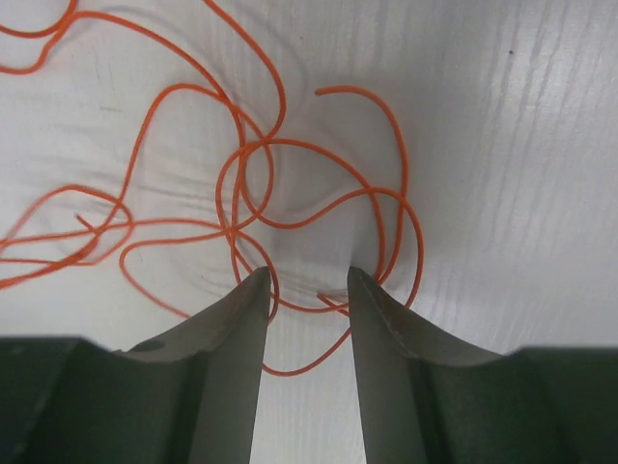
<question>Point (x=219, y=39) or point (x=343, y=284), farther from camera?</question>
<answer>point (x=343, y=284)</answer>
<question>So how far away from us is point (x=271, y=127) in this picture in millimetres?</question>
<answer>134 mm</answer>
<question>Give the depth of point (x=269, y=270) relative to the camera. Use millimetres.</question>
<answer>165 mm</answer>
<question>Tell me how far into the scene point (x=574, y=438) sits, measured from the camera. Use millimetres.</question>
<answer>29 mm</answer>
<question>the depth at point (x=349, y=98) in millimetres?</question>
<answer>122 mm</answer>
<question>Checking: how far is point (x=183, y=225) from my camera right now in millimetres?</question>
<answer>167 mm</answer>
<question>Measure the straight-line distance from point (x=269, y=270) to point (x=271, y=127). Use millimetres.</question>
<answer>62 mm</answer>
